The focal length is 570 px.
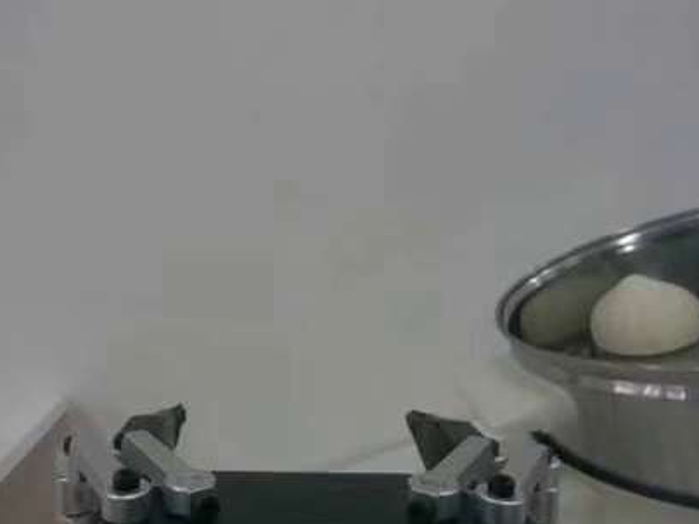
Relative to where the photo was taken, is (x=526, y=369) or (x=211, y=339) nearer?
(x=526, y=369)

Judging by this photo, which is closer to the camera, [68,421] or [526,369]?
[526,369]

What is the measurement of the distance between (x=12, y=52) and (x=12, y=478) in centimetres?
53.1

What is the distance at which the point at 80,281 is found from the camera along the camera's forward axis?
0.656 metres

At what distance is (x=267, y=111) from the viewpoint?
65.4cm

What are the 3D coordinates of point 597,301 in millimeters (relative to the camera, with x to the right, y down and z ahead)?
(195, 32, 479)

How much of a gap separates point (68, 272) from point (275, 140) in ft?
0.975

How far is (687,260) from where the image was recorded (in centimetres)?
47.7

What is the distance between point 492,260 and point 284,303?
0.252m

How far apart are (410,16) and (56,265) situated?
0.506m

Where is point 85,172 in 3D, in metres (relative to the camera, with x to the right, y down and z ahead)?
(-0.312, -0.107, 0.642)

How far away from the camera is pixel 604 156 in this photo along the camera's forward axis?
2.299 feet

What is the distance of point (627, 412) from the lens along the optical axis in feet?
0.993

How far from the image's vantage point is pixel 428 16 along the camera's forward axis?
2.167 feet

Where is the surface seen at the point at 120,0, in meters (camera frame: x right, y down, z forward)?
(-0.261, -0.297, 0.624)

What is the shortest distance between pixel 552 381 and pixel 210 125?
472 mm

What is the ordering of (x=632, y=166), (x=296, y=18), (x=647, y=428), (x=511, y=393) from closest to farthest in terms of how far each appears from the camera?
(x=647, y=428), (x=511, y=393), (x=296, y=18), (x=632, y=166)

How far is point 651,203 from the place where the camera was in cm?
71.3

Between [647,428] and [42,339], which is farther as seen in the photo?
[42,339]

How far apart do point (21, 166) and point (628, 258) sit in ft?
2.089

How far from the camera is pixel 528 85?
68.2 centimetres

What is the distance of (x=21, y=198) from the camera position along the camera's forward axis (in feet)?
2.092

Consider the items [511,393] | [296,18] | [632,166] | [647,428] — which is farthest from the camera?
[632,166]
